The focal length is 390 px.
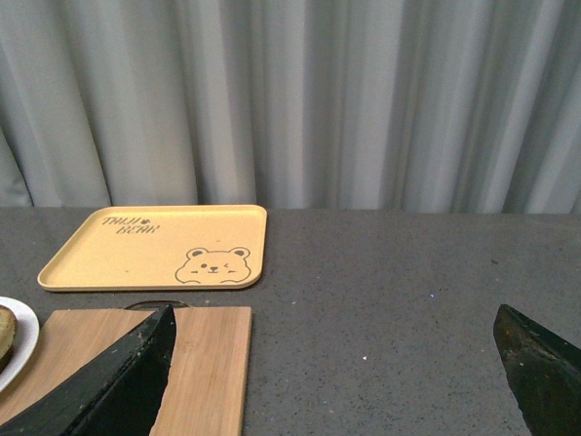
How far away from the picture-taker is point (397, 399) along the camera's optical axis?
1.231ft

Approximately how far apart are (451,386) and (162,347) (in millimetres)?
382

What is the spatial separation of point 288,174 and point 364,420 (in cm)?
47.0

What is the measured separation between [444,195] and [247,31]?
1.474 feet

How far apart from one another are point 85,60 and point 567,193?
2.839 ft

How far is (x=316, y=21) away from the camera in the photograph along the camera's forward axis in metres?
0.604

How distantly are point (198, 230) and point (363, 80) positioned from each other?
37.2 centimetres

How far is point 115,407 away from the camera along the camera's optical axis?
0.072 m

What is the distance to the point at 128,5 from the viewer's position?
22.29 inches

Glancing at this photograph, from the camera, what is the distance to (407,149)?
71.3 centimetres

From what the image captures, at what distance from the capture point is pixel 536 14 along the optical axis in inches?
22.59

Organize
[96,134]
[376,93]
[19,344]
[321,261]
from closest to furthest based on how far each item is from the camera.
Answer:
1. [19,344]
2. [321,261]
3. [376,93]
4. [96,134]

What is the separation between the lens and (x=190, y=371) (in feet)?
1.276

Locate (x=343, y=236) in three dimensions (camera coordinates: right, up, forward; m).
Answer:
(0.089, -0.031, 0.649)

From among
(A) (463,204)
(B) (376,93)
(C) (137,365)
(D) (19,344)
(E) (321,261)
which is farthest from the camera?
(A) (463,204)

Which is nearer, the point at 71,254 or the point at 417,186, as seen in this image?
the point at 71,254

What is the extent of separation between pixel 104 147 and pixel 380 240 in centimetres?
51.7

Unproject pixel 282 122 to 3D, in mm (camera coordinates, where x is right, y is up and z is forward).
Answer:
(-14, 168, 688)

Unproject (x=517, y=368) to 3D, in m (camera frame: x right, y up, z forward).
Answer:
(0.053, -0.035, 0.089)

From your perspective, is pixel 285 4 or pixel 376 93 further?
pixel 376 93

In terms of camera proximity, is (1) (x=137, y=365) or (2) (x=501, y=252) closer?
(1) (x=137, y=365)

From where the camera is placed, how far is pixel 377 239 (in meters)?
0.641

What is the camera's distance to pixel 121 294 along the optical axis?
52.6 centimetres
